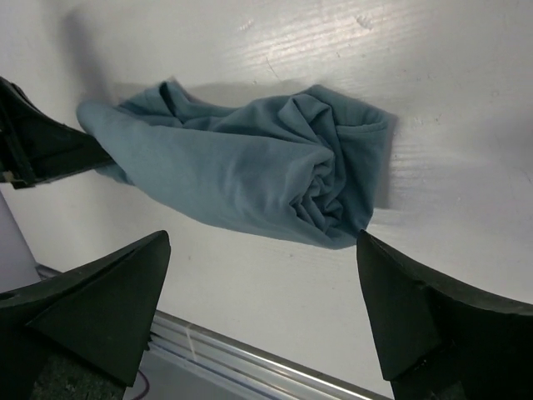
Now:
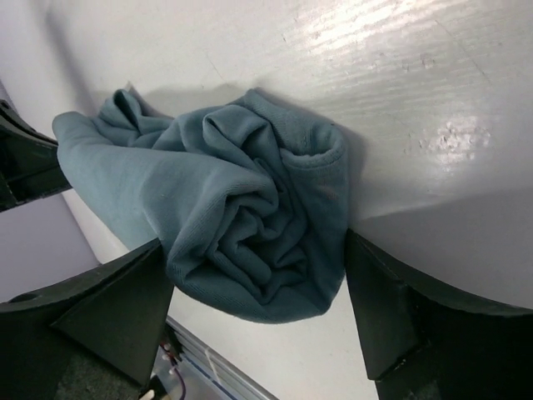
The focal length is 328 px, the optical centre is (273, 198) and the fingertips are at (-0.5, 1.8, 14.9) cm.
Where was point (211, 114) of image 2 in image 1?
[296, 99]
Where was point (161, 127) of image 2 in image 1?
[210, 113]
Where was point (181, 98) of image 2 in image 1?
[229, 91]
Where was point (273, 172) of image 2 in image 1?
[328, 140]
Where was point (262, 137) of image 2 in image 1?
[324, 117]
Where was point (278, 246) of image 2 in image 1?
[326, 198]
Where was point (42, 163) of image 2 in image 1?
[58, 146]
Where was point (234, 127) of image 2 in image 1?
[309, 110]
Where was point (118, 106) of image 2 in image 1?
[162, 95]
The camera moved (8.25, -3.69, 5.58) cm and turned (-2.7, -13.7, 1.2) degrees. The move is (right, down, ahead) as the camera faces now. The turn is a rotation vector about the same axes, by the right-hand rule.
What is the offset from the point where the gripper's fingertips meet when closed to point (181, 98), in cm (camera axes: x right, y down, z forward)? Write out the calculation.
Same point in image 1: (229, 91)
Lens distortion: small
With the camera's turn undone = (229, 91) rotated by (2.7, 13.7, -1.2) degrees = (305, 74)
Disparity in x = 305 - 181 = 124 px
Pixels from centre = 305 - 273 = 32 px
Depth = (focal length × move right - pixels from centre × move ahead) / disparity = (328 × 8.25 - 32 × 5.58) / 124 = (2706 - 178.56) / 124 = 2527.44 / 124 = 20.4 cm
Right of the camera = (x - centre x) × depth / focal length = (181 - 273) × 20.4 / 328 = -5.7 cm
Down from the camera = (y - centre y) × depth / focal length = (98 - 198) × 20.4 / 328 = -6.2 cm
From the fingertips = (right, down, depth) - fingertips = (-5.7, -6.2, 20.4) - (-0.5, 1.8, 14.9) = (-5.2, -8.0, 5.5) cm
Between the fingers? no
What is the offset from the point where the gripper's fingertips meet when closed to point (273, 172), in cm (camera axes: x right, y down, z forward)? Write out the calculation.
Same point in image 1: (328, 140)
Lens distortion: small
With the camera's turn undone = (328, 140) rotated by (2.7, 13.7, -1.2) degrees = (413, 117)
Disparity in x = 413 - 273 = 140 px
Pixels from centre = 413 - 273 = 140 px
Depth = (focal length × move right - pixels from centre × move ahead) / disparity = (328 × 8.25 - 140 × 5.58) / 140 = (2706 - 781.2) / 140 = 1924.8 / 140 = 13.7 cm
Right of the camera = (x - centre x) × depth / focal length = (273 - 273) × 13.7 / 328 = 0.0 cm
Down from the camera = (y - centre y) × depth / focal length = (172 - 198) × 13.7 / 328 = -1.1 cm
From the fingertips = (right, down, depth) - fingertips = (0.0, -1.1, 13.7) - (-0.5, 1.8, 14.9) = (0.5, -2.9, -1.2) cm
Between the fingers? no
